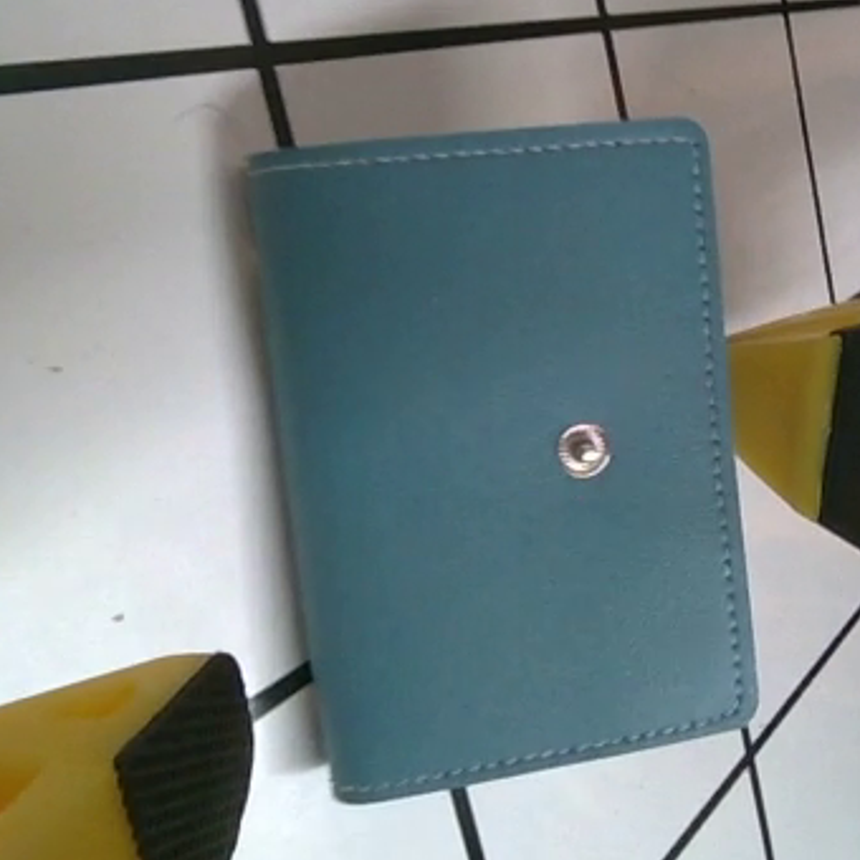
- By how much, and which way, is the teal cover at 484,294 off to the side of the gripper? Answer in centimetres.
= 1.3 left
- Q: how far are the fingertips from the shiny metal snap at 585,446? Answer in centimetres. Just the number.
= 7.4
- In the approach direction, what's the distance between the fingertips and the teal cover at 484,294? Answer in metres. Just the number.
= 0.077
